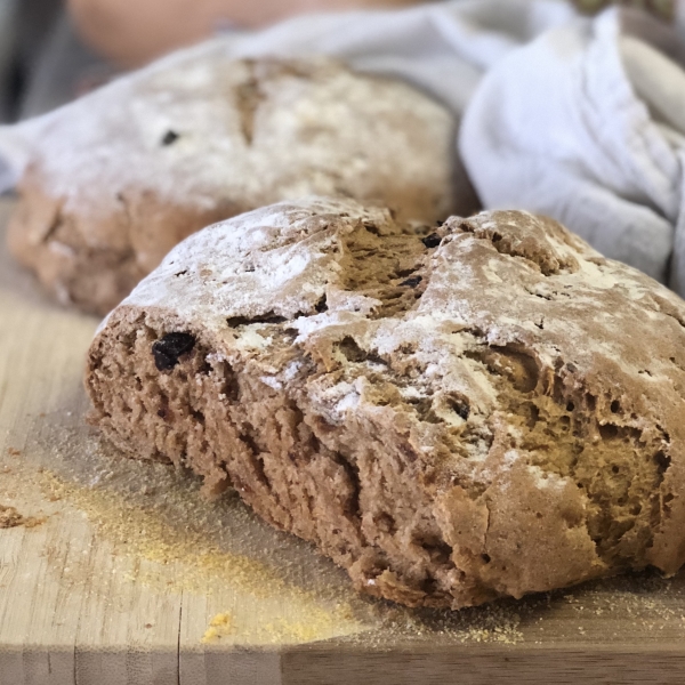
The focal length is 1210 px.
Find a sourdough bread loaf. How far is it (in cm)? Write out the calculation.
Location: (215, 161)
Opposite edges: (19, 202), (444, 110)
Size in the image = √((444 − 19)² + (202 − 110)²) = 435 px
Actual size ≈ 18.0 cm
Distance = focal length × actual size ÷ size in the image = 1210 × 18.0 ÷ 435 = 50.1 cm
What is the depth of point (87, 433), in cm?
42.3
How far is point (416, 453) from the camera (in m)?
0.35
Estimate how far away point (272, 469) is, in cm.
38.7
